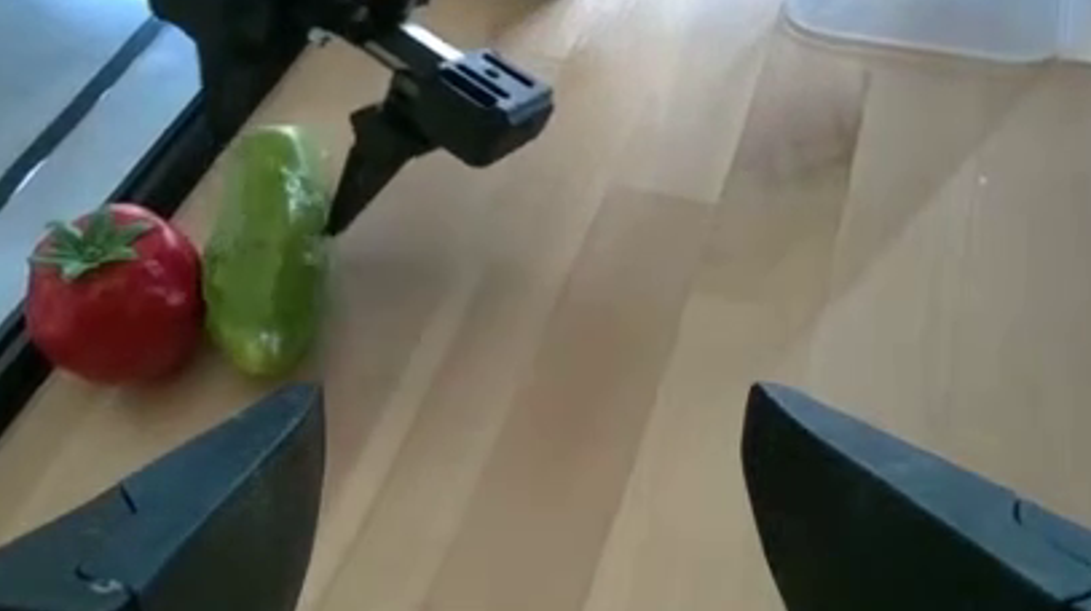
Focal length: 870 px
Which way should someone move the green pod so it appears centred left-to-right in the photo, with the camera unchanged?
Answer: Right.
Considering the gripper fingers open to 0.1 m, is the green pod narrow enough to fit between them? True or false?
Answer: True.
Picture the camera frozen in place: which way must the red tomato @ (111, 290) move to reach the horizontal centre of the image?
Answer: Right.
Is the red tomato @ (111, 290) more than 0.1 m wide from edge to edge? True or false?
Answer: False.
